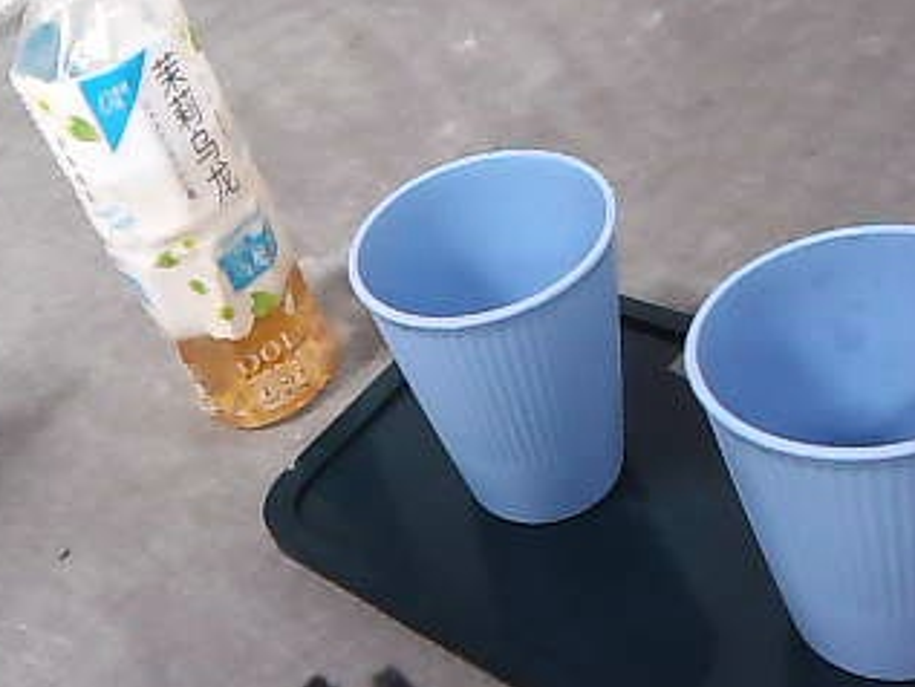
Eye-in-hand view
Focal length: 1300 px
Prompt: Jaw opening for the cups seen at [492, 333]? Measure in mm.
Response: I'd say 70mm.

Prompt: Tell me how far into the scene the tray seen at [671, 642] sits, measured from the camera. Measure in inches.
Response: About 15.2in.

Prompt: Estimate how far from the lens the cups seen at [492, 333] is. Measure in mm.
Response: About 363mm from the camera.

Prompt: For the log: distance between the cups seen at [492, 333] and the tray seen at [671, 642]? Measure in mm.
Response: Roughly 108mm.

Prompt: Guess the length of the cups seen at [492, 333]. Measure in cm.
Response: Roughly 11.9cm at its longest.

